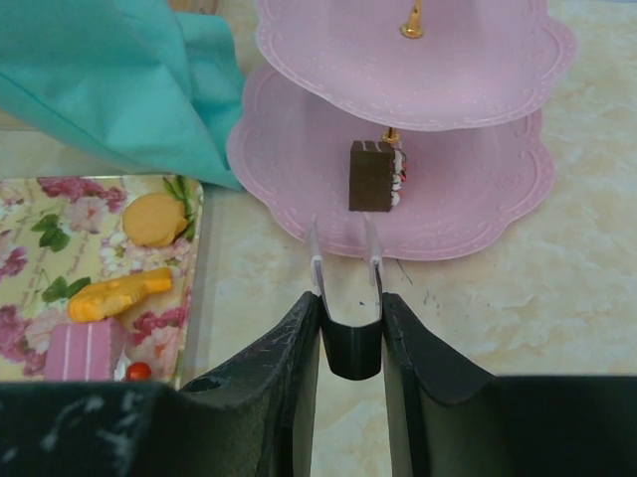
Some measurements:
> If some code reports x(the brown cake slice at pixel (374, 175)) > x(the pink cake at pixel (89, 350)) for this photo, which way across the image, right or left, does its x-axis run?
right
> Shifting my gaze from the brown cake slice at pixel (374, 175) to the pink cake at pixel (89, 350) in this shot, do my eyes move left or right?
left
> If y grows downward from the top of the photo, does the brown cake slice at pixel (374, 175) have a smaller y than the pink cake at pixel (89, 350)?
yes
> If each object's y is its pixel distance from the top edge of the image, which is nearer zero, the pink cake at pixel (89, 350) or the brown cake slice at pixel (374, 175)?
the brown cake slice
